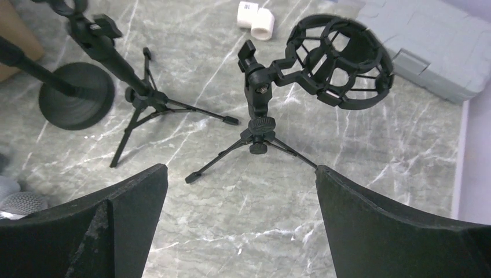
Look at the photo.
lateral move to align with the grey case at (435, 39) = right by 269 mm
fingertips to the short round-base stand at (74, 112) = 340 mm
